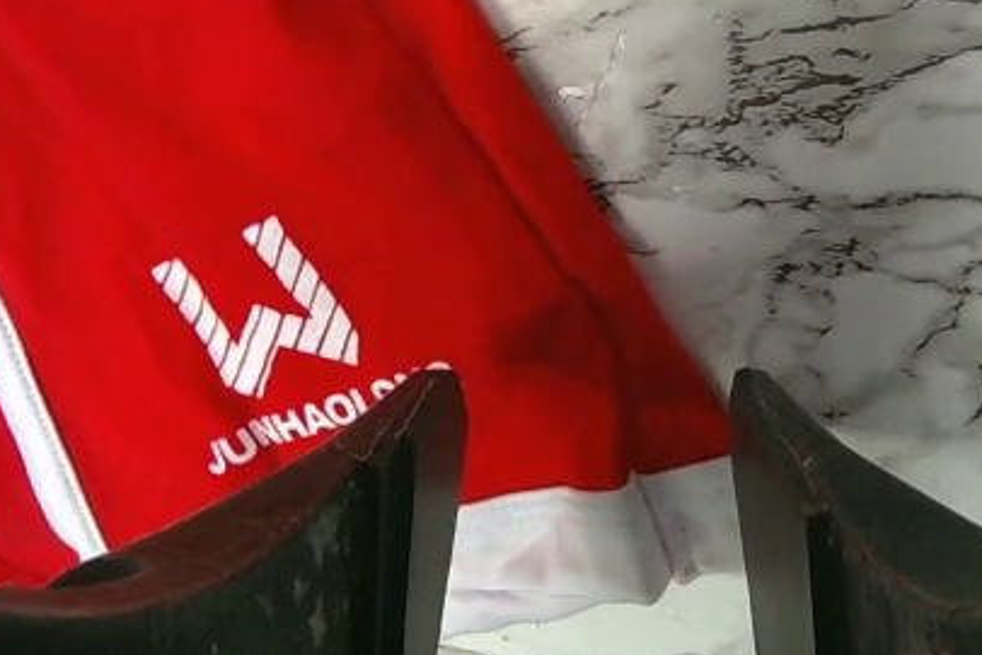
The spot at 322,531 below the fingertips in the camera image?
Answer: yes
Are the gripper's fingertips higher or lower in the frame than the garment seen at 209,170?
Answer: lower
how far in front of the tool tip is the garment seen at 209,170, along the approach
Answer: 3.1cm
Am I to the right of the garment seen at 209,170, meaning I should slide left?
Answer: yes
